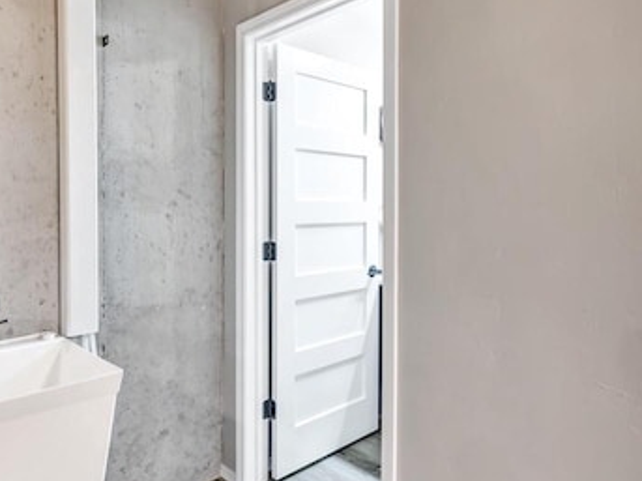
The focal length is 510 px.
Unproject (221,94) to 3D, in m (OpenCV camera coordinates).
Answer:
(-0.47, -0.69, 2.36)

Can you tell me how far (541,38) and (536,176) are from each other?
0.36m

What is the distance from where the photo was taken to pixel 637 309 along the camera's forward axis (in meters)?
1.18

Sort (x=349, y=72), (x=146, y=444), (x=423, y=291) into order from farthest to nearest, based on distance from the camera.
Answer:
(x=349, y=72) > (x=146, y=444) > (x=423, y=291)

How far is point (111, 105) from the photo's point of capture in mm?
1975

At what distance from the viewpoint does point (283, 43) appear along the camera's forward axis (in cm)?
234

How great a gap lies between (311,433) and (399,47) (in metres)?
1.90

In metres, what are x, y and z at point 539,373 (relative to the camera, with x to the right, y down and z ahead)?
(0.57, 0.34, 1.36)

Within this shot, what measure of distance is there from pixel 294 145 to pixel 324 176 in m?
0.27

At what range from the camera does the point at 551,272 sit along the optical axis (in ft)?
4.34

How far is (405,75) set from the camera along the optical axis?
5.31 ft

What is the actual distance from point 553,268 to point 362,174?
5.15 feet

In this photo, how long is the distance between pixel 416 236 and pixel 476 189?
0.25m

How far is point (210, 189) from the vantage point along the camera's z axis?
7.68 feet

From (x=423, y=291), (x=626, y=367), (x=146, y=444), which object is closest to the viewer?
(x=626, y=367)

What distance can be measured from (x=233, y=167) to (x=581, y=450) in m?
1.71

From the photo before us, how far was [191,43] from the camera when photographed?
2.22 meters

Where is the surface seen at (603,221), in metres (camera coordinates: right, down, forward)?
(0.68, -0.05, 1.23)

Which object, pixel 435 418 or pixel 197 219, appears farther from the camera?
pixel 197 219

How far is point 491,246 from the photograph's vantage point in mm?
1438

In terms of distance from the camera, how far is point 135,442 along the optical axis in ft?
7.08

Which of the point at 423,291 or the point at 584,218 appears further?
the point at 423,291

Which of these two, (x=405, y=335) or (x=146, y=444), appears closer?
(x=405, y=335)
